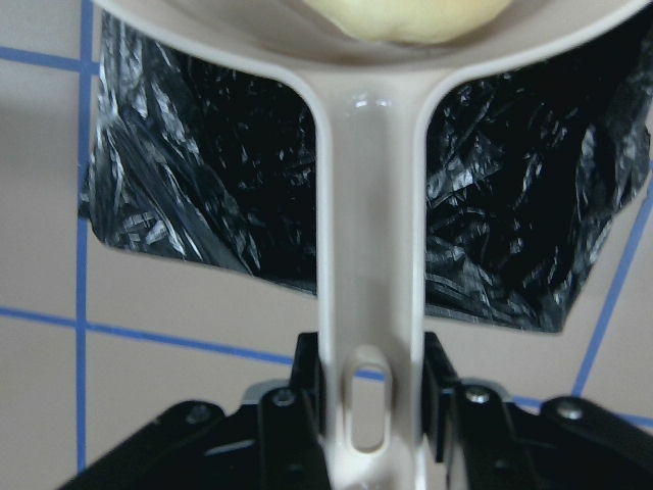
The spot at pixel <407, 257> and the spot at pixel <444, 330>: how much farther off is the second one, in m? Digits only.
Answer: 0.290
